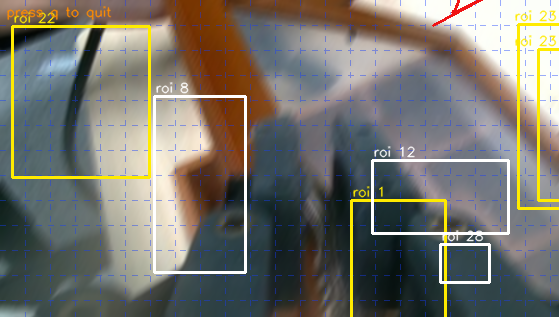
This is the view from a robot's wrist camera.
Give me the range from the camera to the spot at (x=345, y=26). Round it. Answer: Looks like 27 cm.
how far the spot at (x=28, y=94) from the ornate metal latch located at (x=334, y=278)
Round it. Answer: It's about 168 cm.
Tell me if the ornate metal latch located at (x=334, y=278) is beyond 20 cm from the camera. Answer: no
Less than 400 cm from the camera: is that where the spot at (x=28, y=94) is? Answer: yes
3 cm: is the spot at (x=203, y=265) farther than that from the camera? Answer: yes
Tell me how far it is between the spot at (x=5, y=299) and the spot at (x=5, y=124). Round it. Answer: Looks like 117 cm.
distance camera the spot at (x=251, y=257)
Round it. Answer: Maybe 6 cm.
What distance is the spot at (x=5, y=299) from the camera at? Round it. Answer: Its depth is about 49 cm.
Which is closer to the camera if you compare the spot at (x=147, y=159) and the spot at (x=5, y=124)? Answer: Closer: the spot at (x=147, y=159)
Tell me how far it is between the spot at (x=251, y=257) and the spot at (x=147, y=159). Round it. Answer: Straight line: 32 cm.
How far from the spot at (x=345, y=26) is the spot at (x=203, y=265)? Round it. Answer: It comes to 23 cm.
